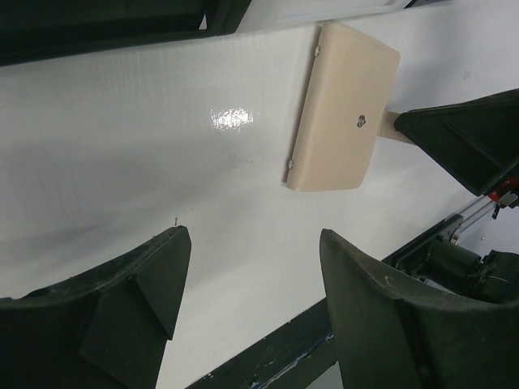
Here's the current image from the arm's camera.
How far away does the tan card holder sit from the point where this was shot?
Approx. 20.7 centimetres.

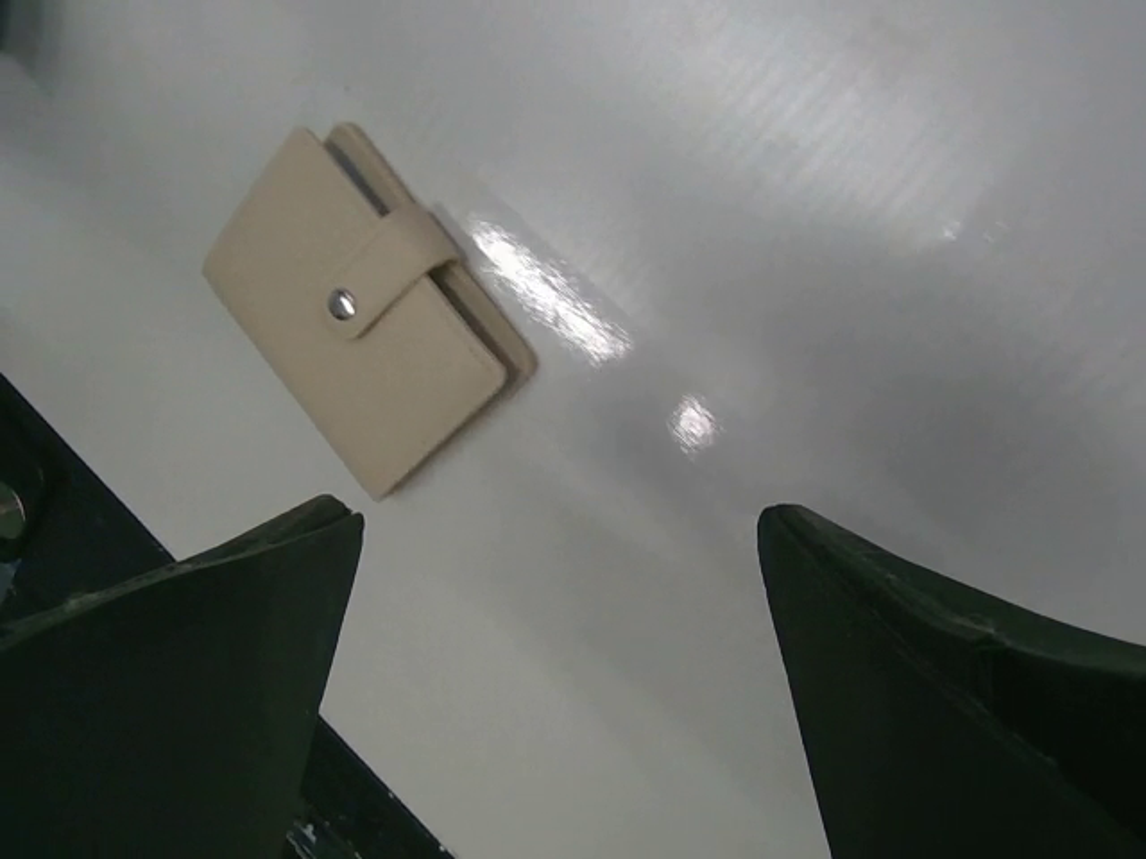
How far away does the tan card holder sit from the point where this was shot?
Approx. 23.1 centimetres.

